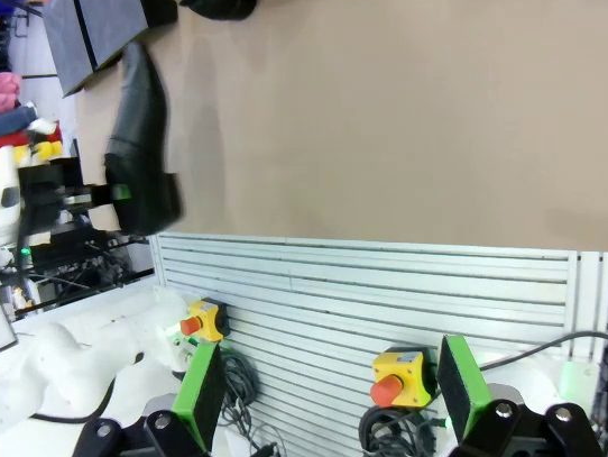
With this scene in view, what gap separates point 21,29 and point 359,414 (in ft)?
15.750

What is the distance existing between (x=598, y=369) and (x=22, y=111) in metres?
2.281

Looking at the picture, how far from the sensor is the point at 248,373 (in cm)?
89.3

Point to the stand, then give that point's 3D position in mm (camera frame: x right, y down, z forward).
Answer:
(95, 10), at (-396, -408, 621)

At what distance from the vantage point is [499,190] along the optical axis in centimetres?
35.0

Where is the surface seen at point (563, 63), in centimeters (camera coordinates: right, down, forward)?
(22.4, -14.5, 28.3)

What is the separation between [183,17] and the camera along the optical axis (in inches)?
23.21

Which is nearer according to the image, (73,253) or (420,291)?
(420,291)

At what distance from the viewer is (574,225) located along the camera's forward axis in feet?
1.011

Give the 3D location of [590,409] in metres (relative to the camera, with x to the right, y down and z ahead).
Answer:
(0.384, 0.245, 0.414)

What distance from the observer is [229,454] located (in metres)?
1.065

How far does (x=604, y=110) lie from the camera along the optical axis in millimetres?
269

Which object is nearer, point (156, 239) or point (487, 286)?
point (487, 286)

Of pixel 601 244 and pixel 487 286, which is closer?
pixel 601 244

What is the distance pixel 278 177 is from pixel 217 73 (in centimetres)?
19.3

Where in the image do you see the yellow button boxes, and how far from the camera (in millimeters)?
(398, 375), 566 millimeters

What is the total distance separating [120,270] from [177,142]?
110.87 inches

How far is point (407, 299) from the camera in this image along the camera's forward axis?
1.964 ft

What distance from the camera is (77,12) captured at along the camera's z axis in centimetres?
66.9
